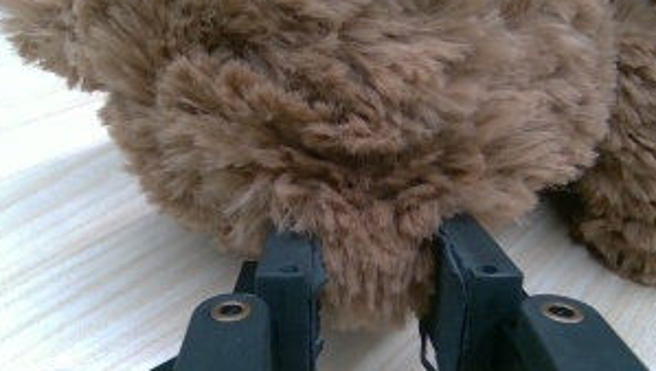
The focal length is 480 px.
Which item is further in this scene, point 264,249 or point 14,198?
point 14,198

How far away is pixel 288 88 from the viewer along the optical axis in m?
0.085

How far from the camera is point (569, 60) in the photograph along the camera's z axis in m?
0.092

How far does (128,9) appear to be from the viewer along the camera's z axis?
0.296ft

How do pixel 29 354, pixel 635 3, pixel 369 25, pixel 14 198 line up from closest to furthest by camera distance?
pixel 369 25
pixel 29 354
pixel 635 3
pixel 14 198

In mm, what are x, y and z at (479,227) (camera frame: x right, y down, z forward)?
(29, 8, 90)

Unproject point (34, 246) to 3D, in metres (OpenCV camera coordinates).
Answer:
(-0.103, 0.022, 0.165)

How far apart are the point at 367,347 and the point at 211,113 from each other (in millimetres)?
87

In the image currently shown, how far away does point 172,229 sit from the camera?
0.174 meters

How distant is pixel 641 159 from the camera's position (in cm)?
14.1

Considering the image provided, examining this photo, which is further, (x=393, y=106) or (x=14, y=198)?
(x=14, y=198)

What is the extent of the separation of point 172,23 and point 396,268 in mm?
61

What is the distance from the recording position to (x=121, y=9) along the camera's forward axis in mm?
91

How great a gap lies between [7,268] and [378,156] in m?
0.139

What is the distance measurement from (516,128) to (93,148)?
18.5 cm

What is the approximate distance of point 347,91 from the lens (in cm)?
8.3

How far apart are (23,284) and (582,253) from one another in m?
0.195

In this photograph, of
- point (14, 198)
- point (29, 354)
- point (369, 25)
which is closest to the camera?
point (369, 25)

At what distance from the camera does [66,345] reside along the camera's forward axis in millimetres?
136

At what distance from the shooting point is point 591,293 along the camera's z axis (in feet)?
0.527

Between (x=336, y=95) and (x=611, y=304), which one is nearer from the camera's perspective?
(x=336, y=95)

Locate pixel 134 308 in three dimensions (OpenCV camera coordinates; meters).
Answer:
(-0.061, 0.039, 0.147)

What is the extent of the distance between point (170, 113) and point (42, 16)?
52 mm
